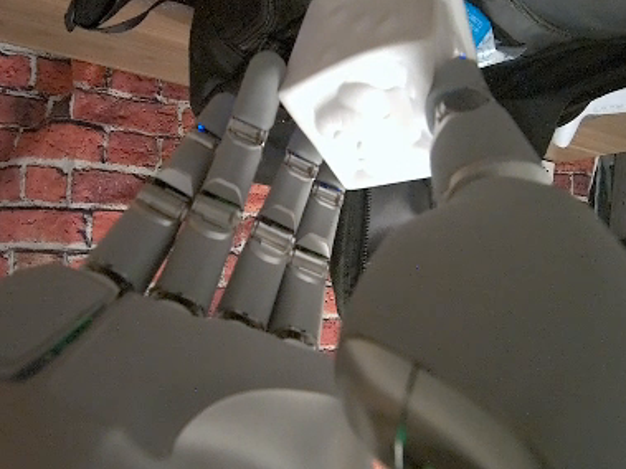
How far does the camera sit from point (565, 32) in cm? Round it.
About 33 centimeters
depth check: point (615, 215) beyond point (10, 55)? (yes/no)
Yes
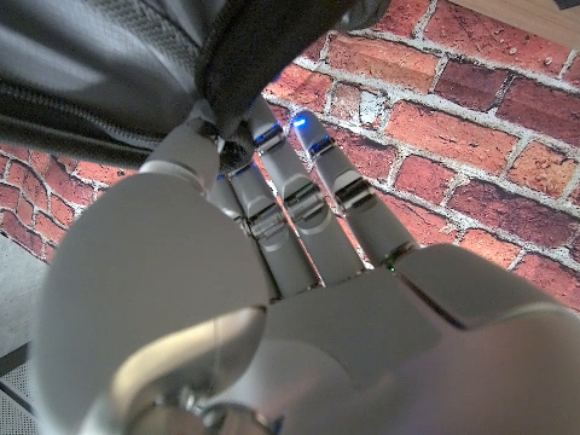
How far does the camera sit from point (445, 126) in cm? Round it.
About 45 centimeters
